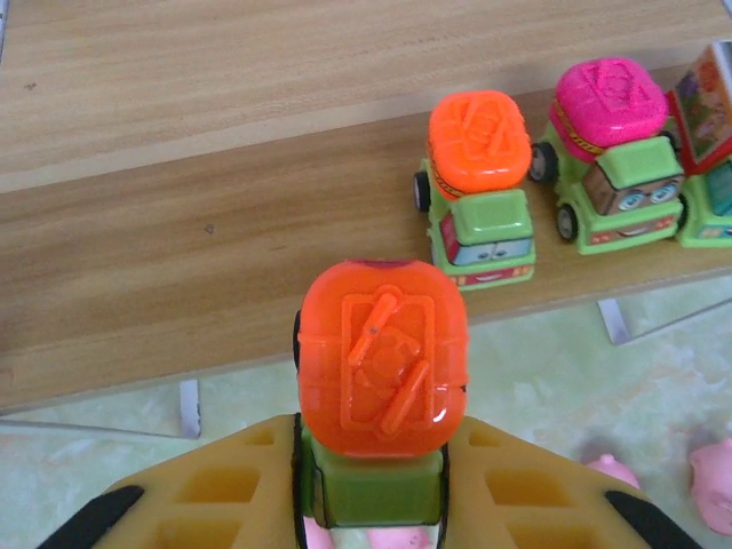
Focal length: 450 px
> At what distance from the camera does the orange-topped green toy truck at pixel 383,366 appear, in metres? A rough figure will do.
0.06 metres
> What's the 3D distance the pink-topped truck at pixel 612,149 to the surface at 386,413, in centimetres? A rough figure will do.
10 centimetres
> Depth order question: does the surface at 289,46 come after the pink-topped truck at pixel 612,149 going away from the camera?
yes
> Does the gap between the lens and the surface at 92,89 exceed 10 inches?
no
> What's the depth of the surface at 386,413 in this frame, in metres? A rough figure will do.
0.06 metres
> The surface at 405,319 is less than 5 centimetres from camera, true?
no
